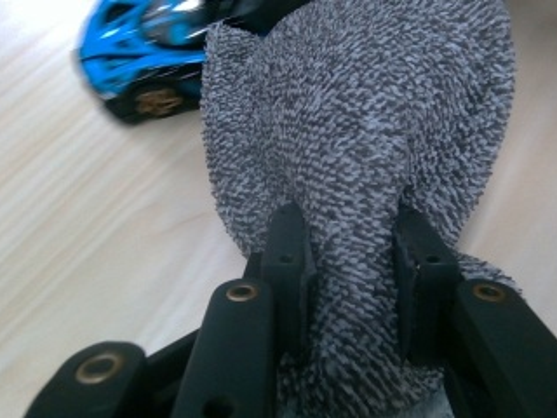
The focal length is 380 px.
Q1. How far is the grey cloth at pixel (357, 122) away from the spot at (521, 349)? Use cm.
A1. 5.8 centimeters

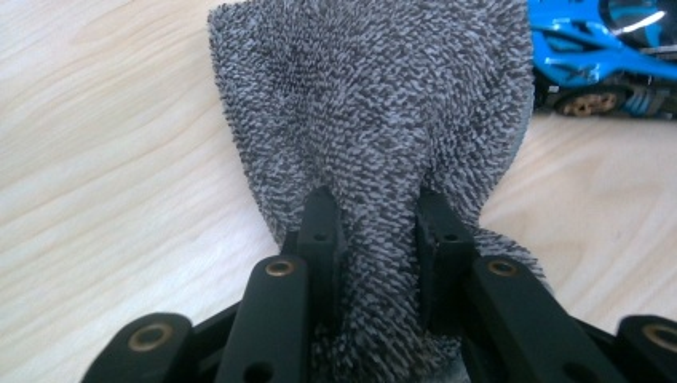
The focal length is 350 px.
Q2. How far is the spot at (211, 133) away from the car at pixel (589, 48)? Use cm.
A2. 14.7 centimeters

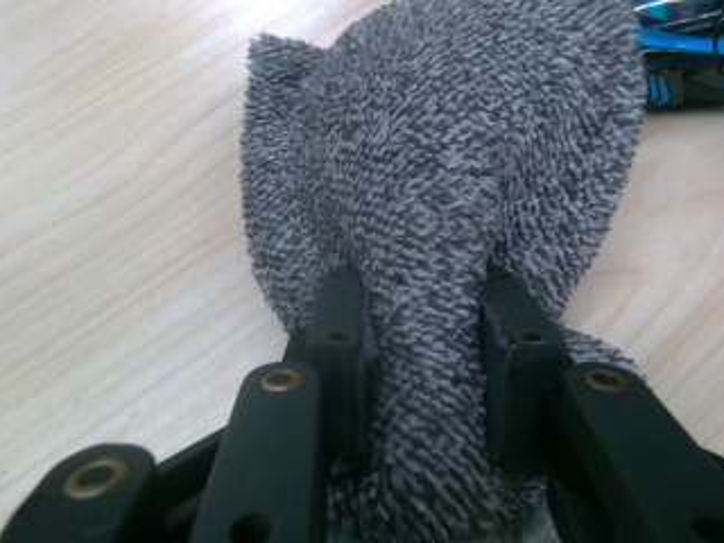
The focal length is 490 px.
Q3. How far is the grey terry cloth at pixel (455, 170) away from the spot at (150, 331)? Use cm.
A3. 10.7 centimeters

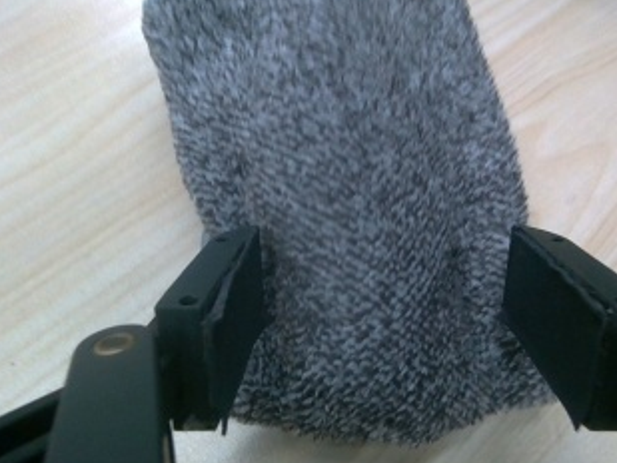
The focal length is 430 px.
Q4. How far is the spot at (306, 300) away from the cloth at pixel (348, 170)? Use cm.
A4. 2.6 centimeters

